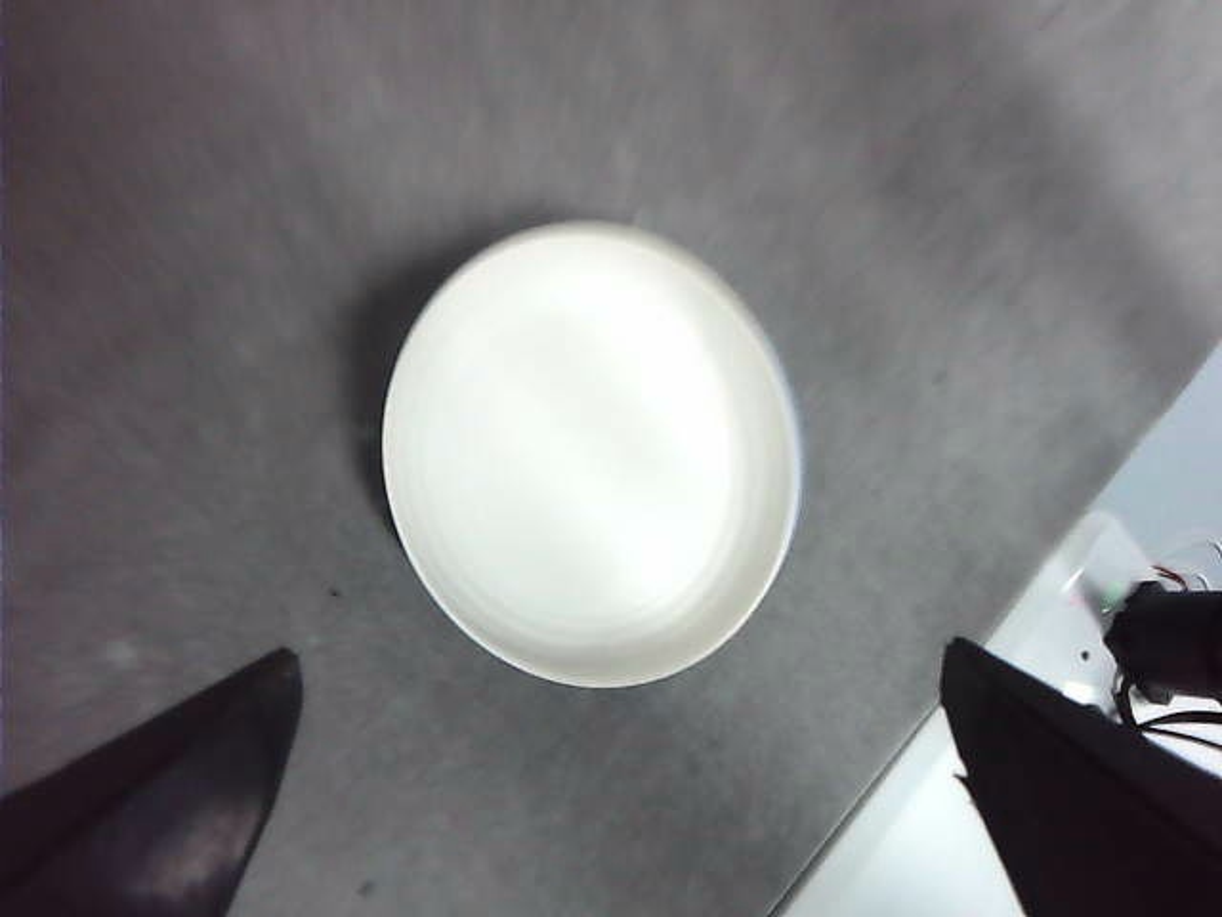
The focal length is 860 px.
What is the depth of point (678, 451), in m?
0.43
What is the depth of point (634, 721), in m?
0.41
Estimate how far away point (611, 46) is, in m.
0.44
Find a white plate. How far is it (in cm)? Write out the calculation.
Position in the image: (594, 453)
Endpoints: (487, 248), (695, 663)
Apparent size = √((695 − 487)² + (663 − 248)²) = 464 px
True size ≈ 20.9 cm
Distance from the camera = focal length × true size ÷ apparent size = 860 × 20.9 ÷ 464 = 38.7 cm
